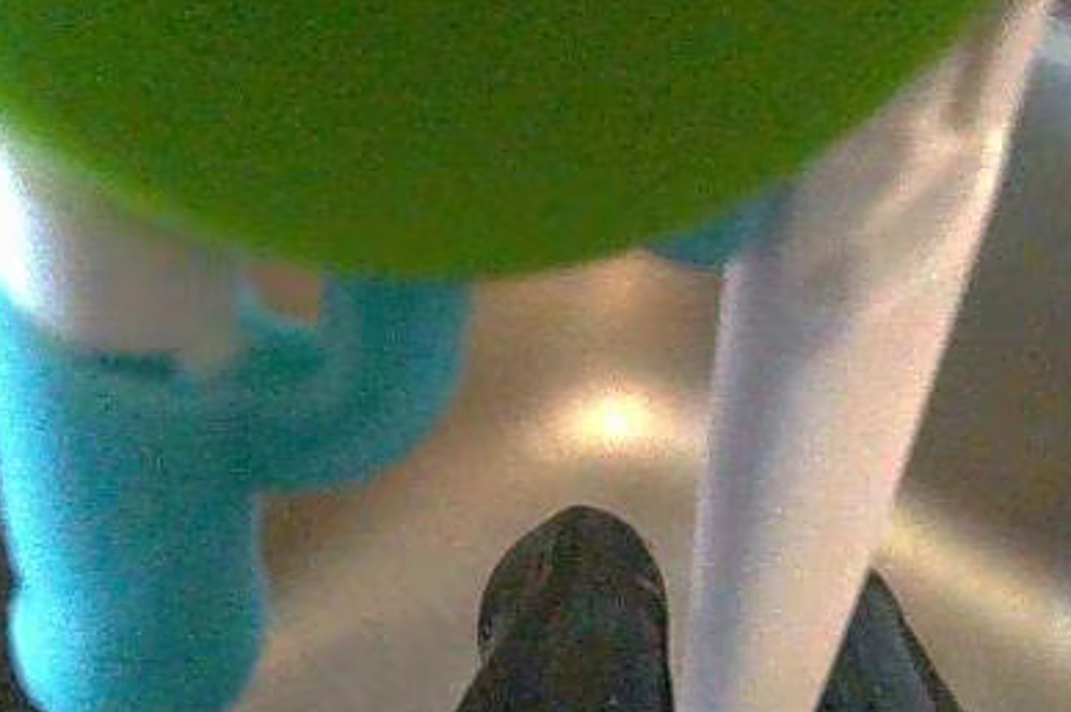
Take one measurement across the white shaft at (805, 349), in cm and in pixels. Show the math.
Real span ~ 1.1 cm
Endpoints: (722, 323), (929, 390)
Apparent span = sqrt((929 - 722)**2 + (390 - 323)**2) = 218 px
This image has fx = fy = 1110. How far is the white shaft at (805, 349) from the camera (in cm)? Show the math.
Distance from the camera = focal length * real span / apparent span = 1110 * 1.1 / 218 = 5.6 cm
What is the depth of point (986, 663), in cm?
27.4
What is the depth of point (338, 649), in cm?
24.6
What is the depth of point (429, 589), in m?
0.262
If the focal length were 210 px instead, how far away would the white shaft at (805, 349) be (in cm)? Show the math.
Distance from the camera = focal length * real span / apparent span = 210 * 1.1 / 218 = 1.1 cm
